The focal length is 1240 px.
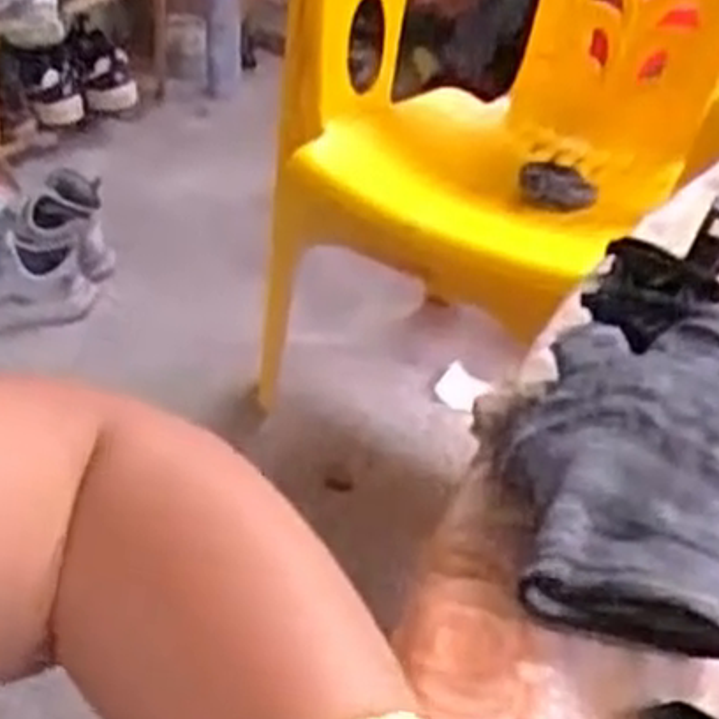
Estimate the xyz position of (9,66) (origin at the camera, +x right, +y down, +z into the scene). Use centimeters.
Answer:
(-56.1, -46.8, 197.8)

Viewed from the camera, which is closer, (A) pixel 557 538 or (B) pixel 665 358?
(A) pixel 557 538

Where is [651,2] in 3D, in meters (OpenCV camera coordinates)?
(0.361, -0.444, 1.619)

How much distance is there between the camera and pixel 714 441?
0.398 metres

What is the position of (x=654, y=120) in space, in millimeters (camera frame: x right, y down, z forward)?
(358, -289, 1574)

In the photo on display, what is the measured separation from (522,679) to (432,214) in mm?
1142

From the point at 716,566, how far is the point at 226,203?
65.28 inches

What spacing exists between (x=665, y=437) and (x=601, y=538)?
0.041 m

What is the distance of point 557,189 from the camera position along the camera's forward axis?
4.838 ft

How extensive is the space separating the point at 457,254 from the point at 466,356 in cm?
40.7

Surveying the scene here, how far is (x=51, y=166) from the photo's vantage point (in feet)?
6.666

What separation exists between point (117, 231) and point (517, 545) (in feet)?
5.452

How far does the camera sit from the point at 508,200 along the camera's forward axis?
1476 mm

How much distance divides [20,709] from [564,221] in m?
0.803

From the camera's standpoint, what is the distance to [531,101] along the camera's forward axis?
64.21 inches

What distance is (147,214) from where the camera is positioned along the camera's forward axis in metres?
1.984

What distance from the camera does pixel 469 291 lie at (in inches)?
54.27

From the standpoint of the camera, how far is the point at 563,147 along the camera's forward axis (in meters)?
1.583

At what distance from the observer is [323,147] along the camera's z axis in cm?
145.6
